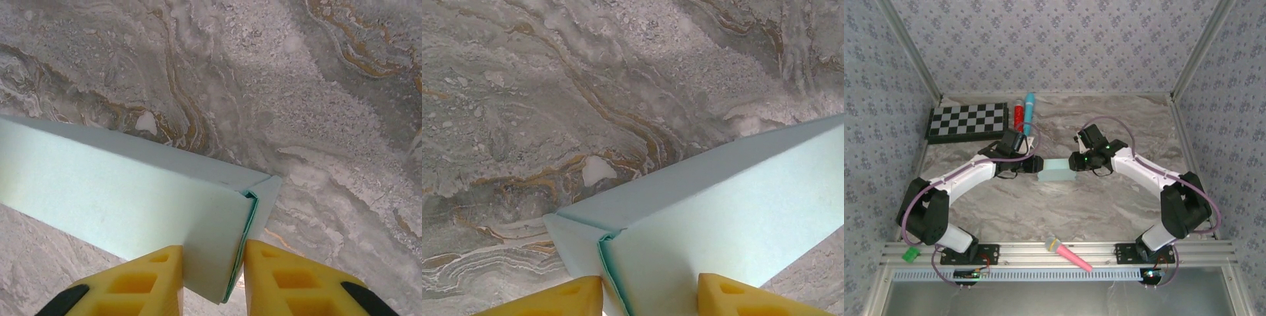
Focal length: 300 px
In the end effector's frame, what displacement reaches the box at (740, 202)? right 0.032 metres, up 0.019 metres, forward 0.023 metres
